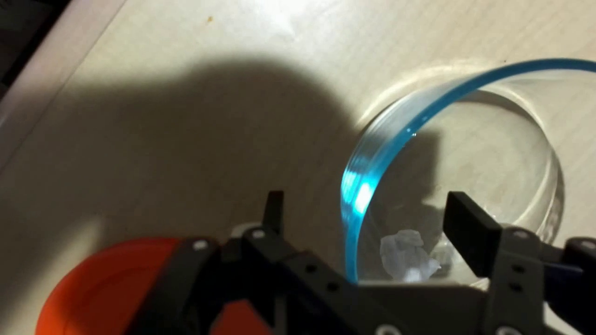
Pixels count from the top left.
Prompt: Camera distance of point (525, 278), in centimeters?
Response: 8.9

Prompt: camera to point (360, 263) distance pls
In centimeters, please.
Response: 22.0

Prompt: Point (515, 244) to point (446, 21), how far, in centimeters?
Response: 13.2

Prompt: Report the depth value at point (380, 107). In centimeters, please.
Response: 19.9

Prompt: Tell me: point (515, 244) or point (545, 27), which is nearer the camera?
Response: point (515, 244)

